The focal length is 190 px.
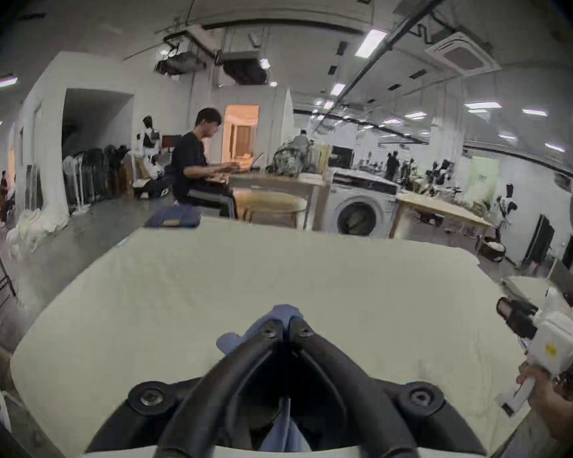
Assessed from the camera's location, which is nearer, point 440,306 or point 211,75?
point 440,306

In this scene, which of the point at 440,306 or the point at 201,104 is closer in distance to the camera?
the point at 440,306

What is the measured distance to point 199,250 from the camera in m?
0.68

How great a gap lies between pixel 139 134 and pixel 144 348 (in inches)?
141.88

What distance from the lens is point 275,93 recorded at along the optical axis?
16.886ft

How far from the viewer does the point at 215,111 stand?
1349 mm

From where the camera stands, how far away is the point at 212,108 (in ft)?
4.37

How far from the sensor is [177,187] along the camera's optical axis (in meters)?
1.41

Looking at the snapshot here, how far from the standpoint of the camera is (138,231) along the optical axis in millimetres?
714

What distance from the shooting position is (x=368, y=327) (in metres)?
0.45

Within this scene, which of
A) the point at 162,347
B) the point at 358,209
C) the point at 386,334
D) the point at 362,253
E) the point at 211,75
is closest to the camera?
the point at 162,347

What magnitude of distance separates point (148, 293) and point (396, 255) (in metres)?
1.05

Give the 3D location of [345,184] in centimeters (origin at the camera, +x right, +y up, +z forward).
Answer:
(45.8, 35.0, 140.8)

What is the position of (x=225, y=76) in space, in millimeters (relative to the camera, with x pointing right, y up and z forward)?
(-2004, 5139, 4825)

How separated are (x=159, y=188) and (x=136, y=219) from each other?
866mm

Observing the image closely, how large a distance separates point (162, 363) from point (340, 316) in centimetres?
46.2

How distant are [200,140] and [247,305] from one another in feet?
4.92

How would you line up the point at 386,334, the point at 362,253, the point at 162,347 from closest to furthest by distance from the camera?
the point at 162,347
the point at 386,334
the point at 362,253

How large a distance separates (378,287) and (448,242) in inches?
149.52

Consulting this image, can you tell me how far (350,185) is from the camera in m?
1.41

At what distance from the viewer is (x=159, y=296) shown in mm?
431

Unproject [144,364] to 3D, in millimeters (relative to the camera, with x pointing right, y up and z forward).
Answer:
(-295, -279, 251)

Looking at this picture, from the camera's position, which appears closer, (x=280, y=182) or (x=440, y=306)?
(x=440, y=306)
